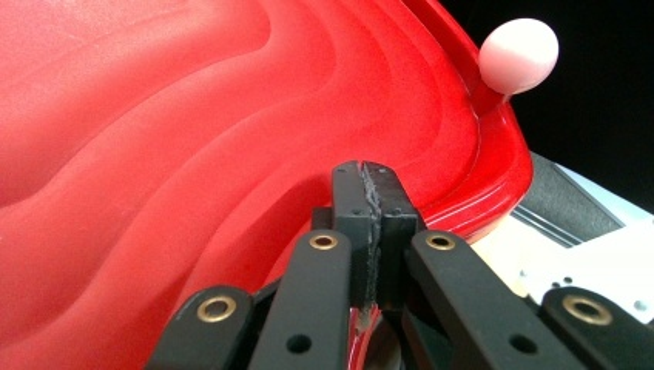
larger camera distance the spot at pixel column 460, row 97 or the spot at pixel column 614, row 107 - The spot at pixel column 614, row 107.
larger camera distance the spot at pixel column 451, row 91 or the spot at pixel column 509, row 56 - The spot at pixel column 451, row 91.
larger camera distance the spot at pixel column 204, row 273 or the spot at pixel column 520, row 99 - The spot at pixel column 520, row 99.
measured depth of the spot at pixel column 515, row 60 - 6 inches.
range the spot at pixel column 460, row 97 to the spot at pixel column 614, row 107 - 27 inches.
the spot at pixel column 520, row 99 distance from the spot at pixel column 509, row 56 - 28 inches.
